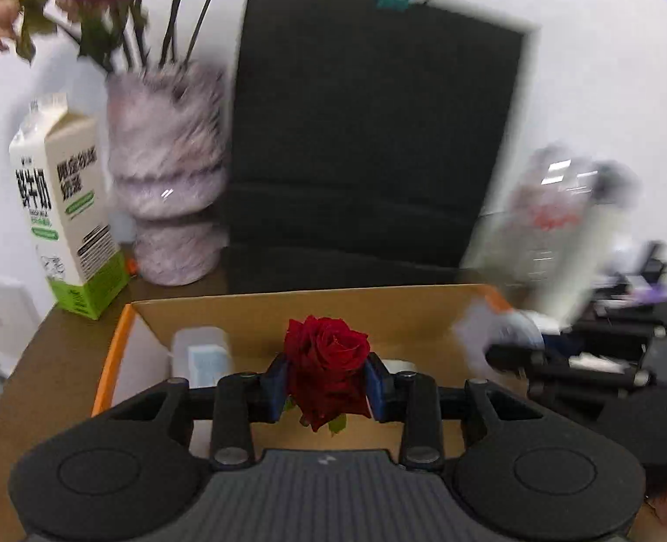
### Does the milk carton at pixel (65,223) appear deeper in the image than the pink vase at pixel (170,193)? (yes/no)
No

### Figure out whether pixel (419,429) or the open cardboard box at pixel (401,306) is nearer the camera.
Pixel (419,429)

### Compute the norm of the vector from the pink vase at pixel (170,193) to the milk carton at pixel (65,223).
Around 4.3 in

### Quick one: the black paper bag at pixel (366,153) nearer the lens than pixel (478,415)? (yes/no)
No

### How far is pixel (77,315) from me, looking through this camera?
Around 10.9 in

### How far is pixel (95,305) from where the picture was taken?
Around 10.8 in

